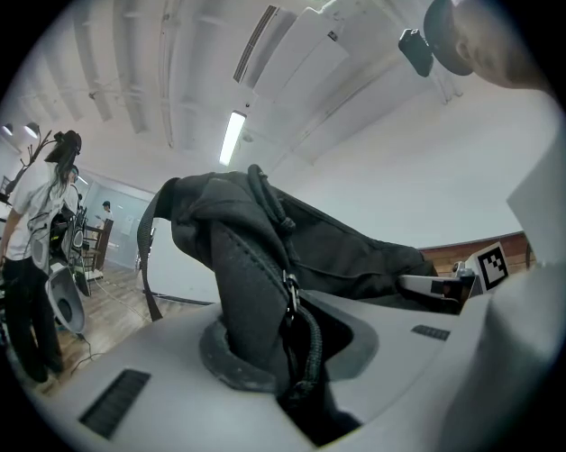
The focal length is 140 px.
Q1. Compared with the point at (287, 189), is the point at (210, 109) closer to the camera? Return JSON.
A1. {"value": true}

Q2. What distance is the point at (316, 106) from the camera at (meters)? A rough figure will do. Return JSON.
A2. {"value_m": 1.5}

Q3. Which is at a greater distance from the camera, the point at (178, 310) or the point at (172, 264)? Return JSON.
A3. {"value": "point at (172, 264)"}

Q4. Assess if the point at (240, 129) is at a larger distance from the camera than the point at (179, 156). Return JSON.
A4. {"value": false}

